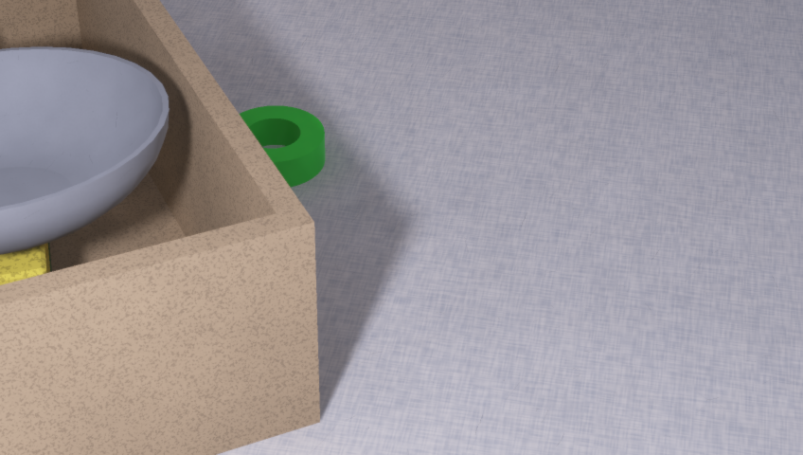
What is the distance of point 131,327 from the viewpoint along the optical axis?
0.67m

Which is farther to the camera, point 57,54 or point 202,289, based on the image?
point 57,54

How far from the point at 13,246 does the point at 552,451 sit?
266mm

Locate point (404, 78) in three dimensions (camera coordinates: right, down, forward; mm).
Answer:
(2, -96, 1004)

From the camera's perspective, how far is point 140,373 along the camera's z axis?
0.69m

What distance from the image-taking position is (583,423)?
0.75 metres

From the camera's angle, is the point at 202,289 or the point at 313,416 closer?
the point at 202,289

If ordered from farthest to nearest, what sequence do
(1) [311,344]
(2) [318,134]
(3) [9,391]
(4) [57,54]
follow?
(2) [318,134], (4) [57,54], (1) [311,344], (3) [9,391]

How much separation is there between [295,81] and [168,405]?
1.137 ft

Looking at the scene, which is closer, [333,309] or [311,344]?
[311,344]

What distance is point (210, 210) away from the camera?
0.80 m

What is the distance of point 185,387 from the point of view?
0.70 meters

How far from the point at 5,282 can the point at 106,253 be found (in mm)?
125

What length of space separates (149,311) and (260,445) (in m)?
0.11

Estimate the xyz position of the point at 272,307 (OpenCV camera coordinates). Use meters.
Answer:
(-0.058, 0.036, 0.697)

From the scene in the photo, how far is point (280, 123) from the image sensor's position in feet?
3.06

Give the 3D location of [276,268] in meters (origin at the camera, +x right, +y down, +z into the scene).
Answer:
(-0.055, 0.018, 0.685)

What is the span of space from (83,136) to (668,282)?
31.8cm

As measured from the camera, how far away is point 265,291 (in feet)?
2.26

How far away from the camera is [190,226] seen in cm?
84.5

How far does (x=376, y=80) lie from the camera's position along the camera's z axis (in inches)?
39.45

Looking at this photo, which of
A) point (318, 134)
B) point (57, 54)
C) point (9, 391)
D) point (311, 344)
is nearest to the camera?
point (9, 391)

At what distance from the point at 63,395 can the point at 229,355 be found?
76 millimetres
